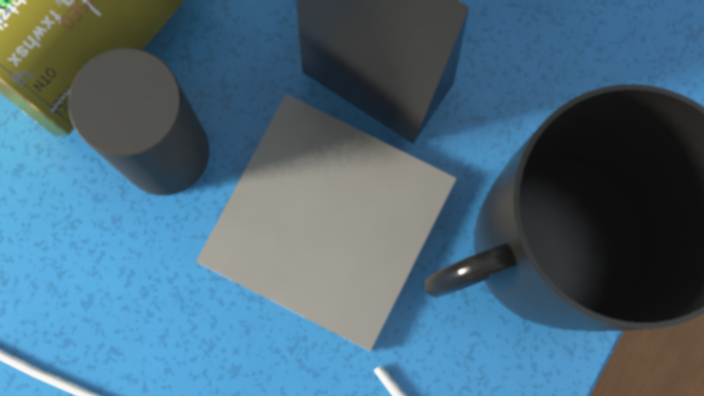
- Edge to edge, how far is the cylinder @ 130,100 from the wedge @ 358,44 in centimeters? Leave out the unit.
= 6
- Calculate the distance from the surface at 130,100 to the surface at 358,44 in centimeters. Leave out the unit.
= 10
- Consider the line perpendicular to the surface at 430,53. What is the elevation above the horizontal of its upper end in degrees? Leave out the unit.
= 0
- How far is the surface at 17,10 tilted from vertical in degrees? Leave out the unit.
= 88
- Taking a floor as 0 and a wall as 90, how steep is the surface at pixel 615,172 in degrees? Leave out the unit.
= 85
